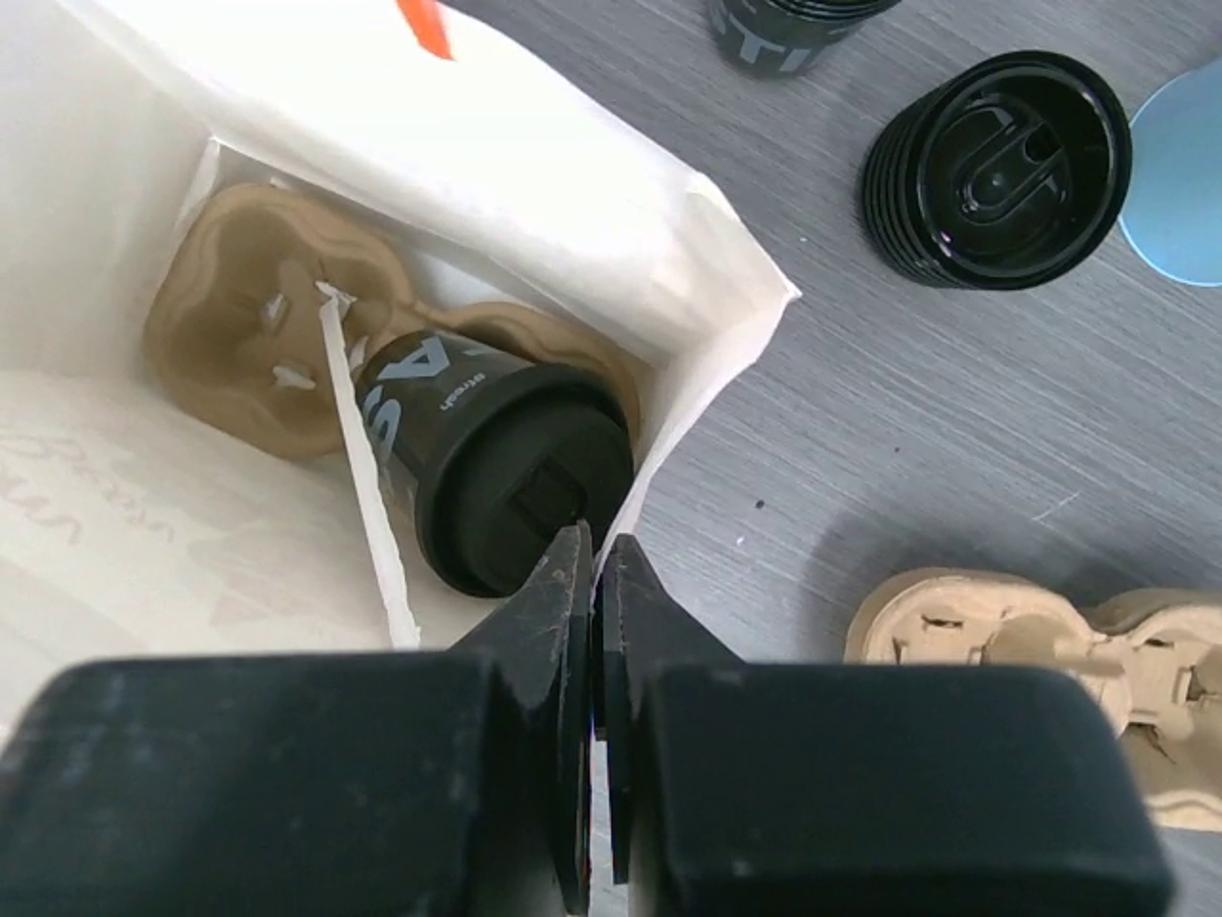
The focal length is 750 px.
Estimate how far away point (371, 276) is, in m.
0.322
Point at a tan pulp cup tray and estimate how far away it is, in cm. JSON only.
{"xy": [1152, 660], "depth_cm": 36.4}
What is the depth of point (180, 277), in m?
0.314
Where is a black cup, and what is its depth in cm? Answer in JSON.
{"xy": [506, 449], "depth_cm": 23.4}
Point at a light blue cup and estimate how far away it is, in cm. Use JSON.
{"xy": [1173, 209], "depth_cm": 33.9}
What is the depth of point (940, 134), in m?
0.292
